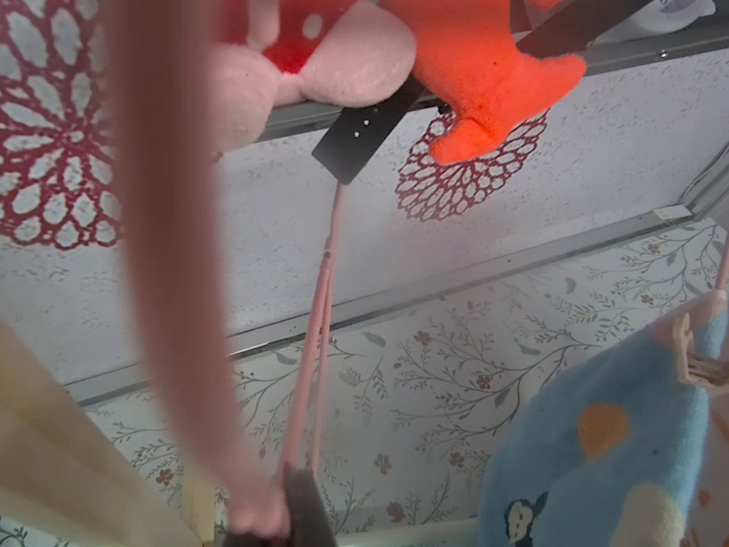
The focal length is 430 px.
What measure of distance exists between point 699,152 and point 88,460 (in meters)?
0.800

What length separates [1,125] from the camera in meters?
0.221

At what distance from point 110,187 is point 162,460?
0.255 meters

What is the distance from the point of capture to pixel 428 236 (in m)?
0.553

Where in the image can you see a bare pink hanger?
[162,203]

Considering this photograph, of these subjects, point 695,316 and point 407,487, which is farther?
point 407,487

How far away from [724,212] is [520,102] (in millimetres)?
715

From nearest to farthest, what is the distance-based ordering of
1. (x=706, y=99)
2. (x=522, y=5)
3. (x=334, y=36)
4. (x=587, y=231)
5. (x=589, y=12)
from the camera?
(x=334, y=36)
(x=522, y=5)
(x=589, y=12)
(x=706, y=99)
(x=587, y=231)

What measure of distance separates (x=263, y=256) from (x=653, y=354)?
12.14 inches

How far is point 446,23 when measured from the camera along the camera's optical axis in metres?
0.161

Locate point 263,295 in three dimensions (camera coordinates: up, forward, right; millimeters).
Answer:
(-23, 480, -117)

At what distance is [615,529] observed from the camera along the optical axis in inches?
10.03

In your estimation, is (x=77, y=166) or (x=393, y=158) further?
(x=393, y=158)

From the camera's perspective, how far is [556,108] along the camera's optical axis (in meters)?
0.483

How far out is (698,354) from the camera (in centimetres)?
25.8

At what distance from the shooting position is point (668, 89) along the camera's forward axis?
1.772ft

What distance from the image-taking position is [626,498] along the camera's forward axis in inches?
10.08

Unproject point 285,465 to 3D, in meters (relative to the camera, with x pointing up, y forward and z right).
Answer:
(-0.040, 0.098, -0.019)
